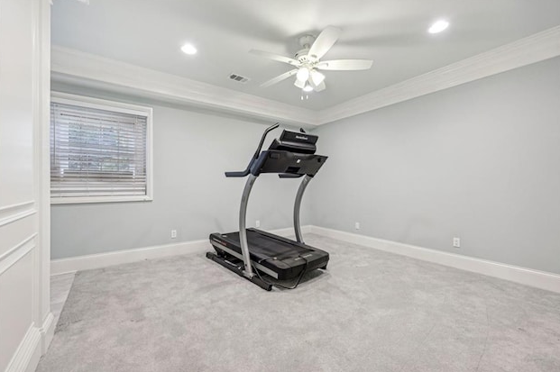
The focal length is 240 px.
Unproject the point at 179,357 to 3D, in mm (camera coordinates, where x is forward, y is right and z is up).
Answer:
(1479, -619, -1060)

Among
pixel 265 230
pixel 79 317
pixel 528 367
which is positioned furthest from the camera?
pixel 265 230

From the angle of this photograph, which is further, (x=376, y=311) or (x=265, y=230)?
(x=265, y=230)

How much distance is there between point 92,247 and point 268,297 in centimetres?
239

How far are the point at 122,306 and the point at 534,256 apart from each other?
13.4 feet

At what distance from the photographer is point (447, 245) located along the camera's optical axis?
319cm

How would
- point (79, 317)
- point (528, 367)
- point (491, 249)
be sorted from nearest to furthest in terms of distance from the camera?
point (528, 367)
point (79, 317)
point (491, 249)

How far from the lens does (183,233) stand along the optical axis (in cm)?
368

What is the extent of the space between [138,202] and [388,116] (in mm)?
3991

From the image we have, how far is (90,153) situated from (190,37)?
6.42 ft

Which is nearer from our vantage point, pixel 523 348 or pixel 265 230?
pixel 523 348

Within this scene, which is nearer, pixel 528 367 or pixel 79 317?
pixel 528 367

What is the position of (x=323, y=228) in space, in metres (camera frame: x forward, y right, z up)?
(4.93, 0.88, -0.87)

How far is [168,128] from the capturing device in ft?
11.7

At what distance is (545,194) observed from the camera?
2.52m

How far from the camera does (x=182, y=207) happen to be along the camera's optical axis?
369 cm

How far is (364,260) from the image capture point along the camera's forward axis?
11.1 ft

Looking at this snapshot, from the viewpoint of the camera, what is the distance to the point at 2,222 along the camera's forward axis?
1.02m

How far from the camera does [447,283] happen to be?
263 centimetres

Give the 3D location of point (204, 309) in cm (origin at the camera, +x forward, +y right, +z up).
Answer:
(205, -65, -106)

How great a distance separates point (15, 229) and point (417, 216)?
4041 mm

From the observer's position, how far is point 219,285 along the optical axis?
8.37 ft

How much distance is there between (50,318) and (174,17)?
8.38 feet
